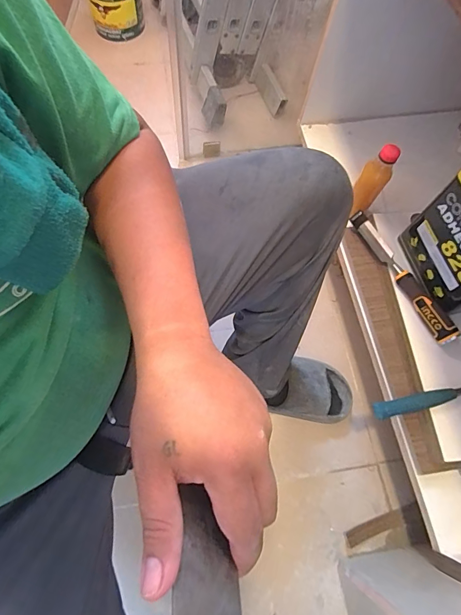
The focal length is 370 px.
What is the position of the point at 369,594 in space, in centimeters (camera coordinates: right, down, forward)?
(19.4, 40.0, 58.1)

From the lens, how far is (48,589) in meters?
0.375

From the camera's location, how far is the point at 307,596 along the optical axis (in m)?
0.694

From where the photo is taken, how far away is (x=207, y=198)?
41.9 centimetres

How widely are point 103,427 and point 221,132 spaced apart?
919 millimetres

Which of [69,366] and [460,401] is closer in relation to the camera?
[69,366]

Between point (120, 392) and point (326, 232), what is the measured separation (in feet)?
0.982

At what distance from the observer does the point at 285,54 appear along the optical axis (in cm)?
104.8

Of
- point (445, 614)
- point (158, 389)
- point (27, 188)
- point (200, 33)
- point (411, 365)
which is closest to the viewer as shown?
point (27, 188)

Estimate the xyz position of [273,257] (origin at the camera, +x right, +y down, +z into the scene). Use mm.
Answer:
(49, -60, 434)

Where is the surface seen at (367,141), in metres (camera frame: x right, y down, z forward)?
(0.323, -0.399, 0.879)

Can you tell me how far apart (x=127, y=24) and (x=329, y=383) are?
1.232m

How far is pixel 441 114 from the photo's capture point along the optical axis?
2.927 ft

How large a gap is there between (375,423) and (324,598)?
30.8 centimetres

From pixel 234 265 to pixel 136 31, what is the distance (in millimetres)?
1186

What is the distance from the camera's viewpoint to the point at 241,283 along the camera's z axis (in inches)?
17.08

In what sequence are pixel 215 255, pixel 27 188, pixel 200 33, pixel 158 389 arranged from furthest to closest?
pixel 200 33 > pixel 215 255 > pixel 158 389 > pixel 27 188

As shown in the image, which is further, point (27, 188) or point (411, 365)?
point (411, 365)

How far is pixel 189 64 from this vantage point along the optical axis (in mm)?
1043

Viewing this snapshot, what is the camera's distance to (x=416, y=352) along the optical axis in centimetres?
65.7

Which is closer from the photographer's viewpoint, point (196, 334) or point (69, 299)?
point (196, 334)

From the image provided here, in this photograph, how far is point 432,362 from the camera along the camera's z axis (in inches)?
25.28

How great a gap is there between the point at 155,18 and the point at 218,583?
160.6 centimetres
